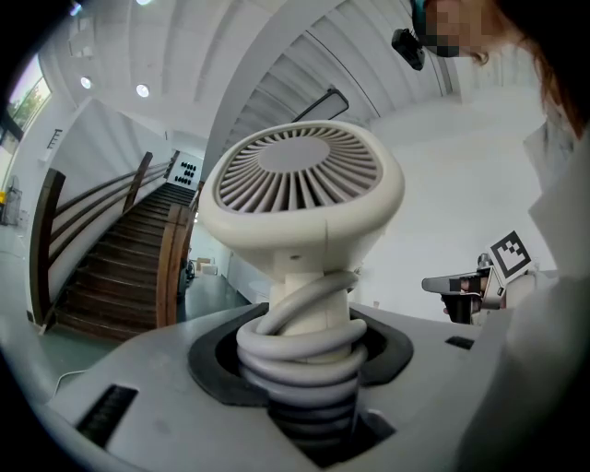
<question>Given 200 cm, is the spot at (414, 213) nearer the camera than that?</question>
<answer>yes</answer>
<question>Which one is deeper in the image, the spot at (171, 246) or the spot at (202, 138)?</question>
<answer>It's the spot at (202, 138).</answer>
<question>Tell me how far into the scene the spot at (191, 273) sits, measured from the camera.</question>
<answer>Roughly 329 cm from the viewpoint.</answer>
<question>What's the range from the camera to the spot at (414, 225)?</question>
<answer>About 80 cm from the camera.</answer>
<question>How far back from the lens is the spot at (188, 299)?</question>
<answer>That's 205 cm.</answer>
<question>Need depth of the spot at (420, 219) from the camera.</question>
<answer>I'd estimate 77 cm.</answer>
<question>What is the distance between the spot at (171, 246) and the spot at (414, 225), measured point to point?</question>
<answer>Roughly 175 cm in a straight line.</answer>
